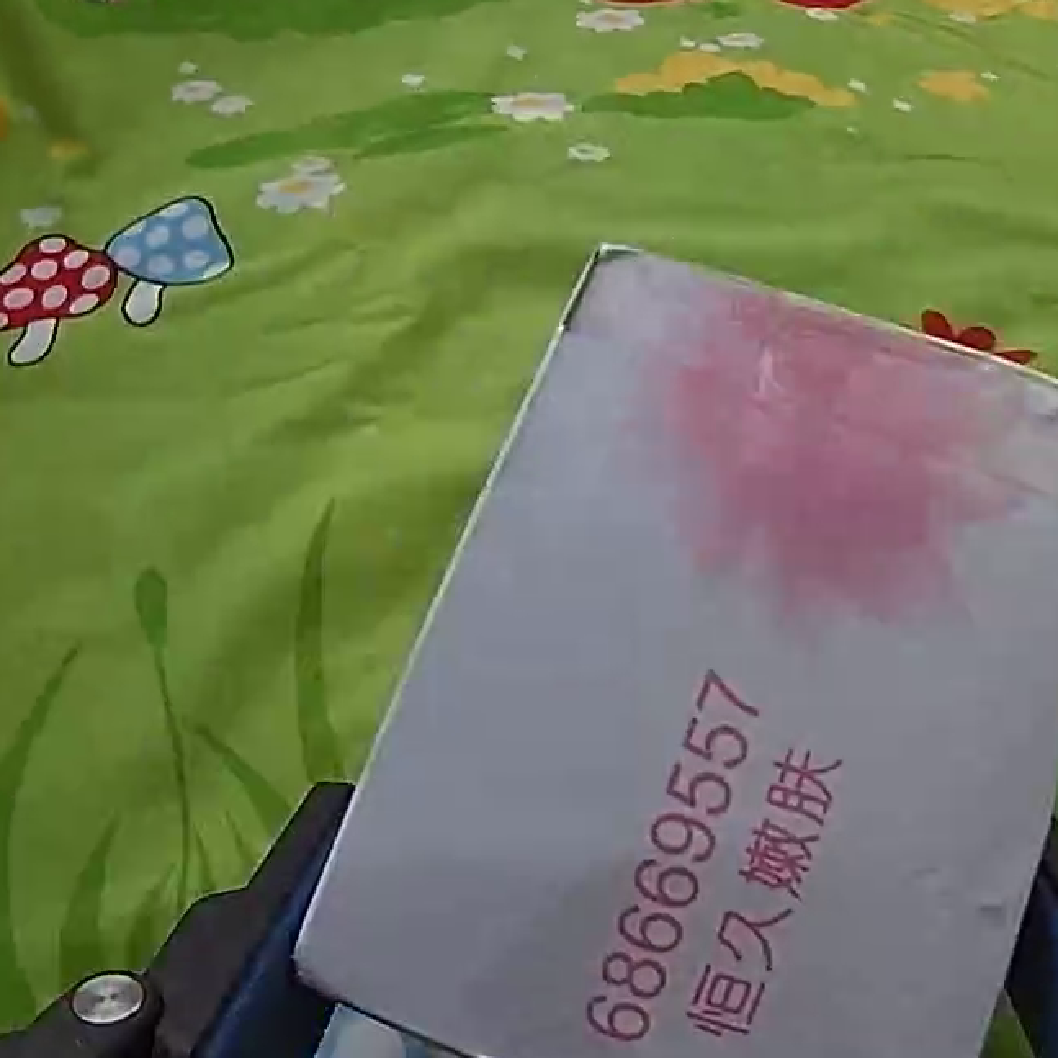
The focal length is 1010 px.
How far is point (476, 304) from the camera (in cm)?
19.6
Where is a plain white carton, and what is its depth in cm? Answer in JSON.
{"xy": [694, 833], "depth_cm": 8.8}
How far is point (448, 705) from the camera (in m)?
0.091
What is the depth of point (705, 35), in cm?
27.0
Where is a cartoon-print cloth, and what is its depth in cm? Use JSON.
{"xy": [67, 147], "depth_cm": 20.9}
